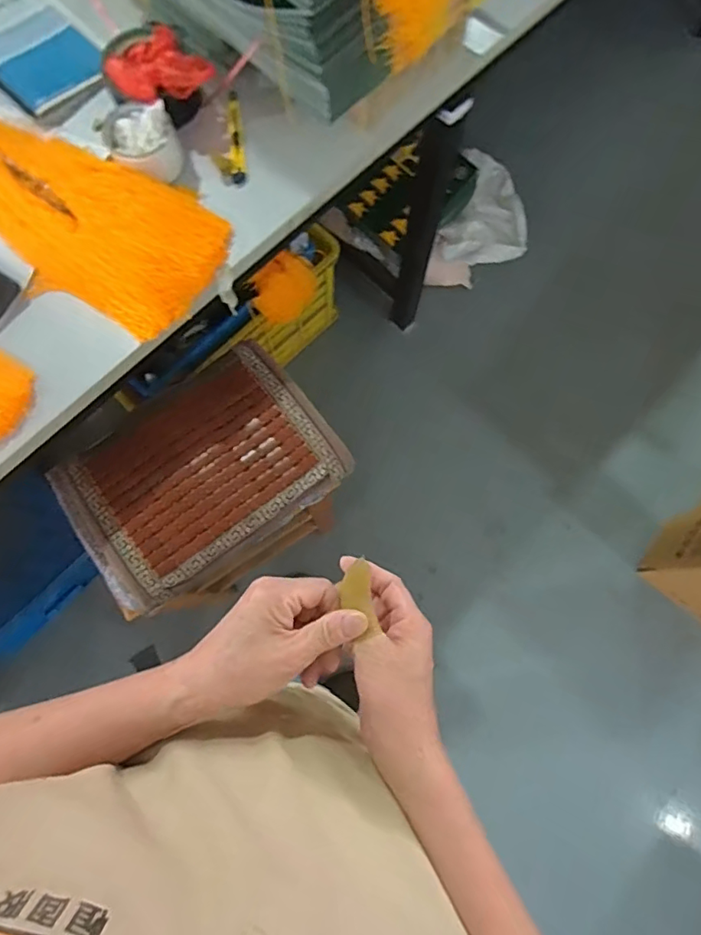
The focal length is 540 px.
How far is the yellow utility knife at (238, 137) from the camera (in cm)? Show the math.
Opposite edges: (231, 91), (239, 185)
Real span across the view ≈ 12.3 cm
Apparent span = √((239 - 231)² + (185 - 91)²) = 94 px
Depth = focal length · real span / apparent span = 540 · 12.3 / 94 = 70.7 cm
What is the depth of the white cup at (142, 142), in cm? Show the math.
Opposite edges: (104, 142), (180, 142)
Real span across the view ≈ 9.3 cm
Apparent span = 180 - 104 = 76 px
Depth = focal length · real span / apparent span = 540 · 9.3 / 76 = 66.1 cm
